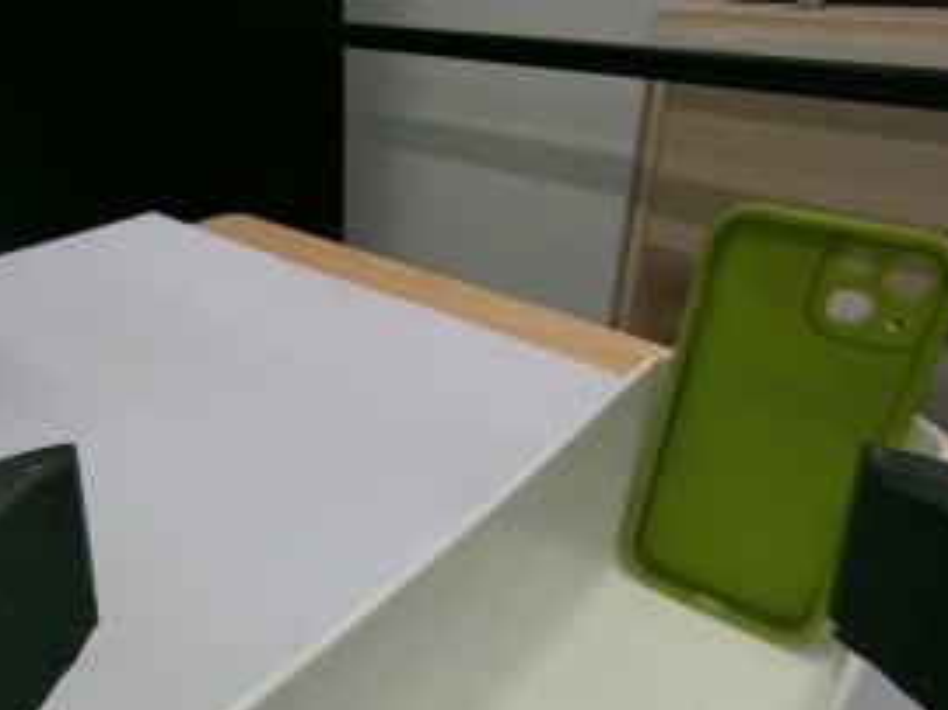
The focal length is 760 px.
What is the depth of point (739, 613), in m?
0.293
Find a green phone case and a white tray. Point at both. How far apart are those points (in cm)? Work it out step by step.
Green phone case: at (827, 292), depth ≈ 24.5 cm
White tray: at (522, 704), depth ≈ 26.3 cm
Offset in the image plane ≈ 17.0 cm
Depth offset = 26.3 - 24.5 = 1.8 cm
Straight-line distance = √(offset in the image plane² + depth offset²) = √(17.0² + 1.8²) = 17.1 cm
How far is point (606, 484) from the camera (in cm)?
28.1
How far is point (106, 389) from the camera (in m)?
0.454
